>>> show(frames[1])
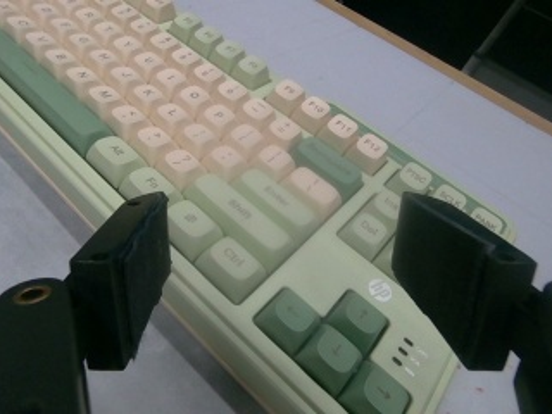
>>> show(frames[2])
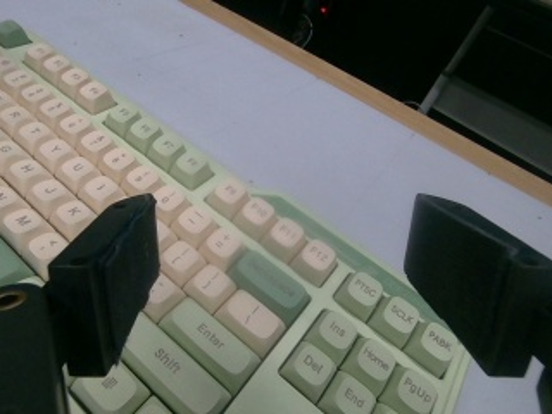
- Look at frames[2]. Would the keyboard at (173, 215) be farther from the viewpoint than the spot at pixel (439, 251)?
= yes
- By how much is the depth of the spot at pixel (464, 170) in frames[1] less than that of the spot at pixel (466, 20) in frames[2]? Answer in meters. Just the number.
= 1.10
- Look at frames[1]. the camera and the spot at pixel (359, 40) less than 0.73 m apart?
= yes
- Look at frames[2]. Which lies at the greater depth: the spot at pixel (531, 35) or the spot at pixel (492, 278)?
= spot at pixel (531, 35)
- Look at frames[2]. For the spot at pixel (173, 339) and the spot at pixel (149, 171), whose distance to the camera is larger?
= spot at pixel (149, 171)
